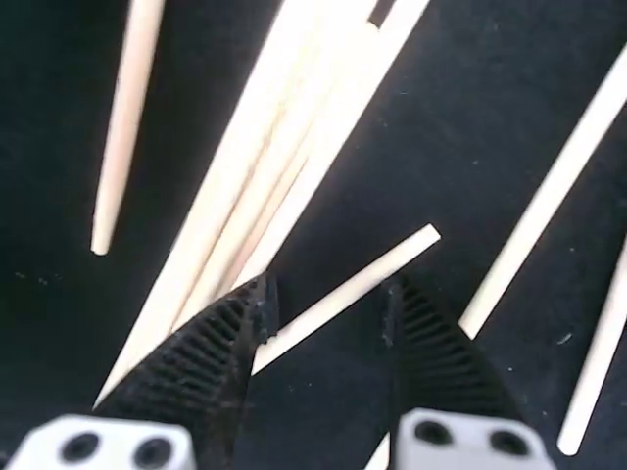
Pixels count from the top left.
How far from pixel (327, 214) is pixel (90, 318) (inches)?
Roughly 3.0 in.
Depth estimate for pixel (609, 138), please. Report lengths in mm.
Roughly 101 mm.
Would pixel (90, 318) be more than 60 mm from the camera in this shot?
Yes.
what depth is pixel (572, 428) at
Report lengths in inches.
Roughly 5.7 in.
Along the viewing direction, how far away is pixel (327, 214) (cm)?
Roughly 11.1 cm.
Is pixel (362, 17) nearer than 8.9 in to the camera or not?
Yes.
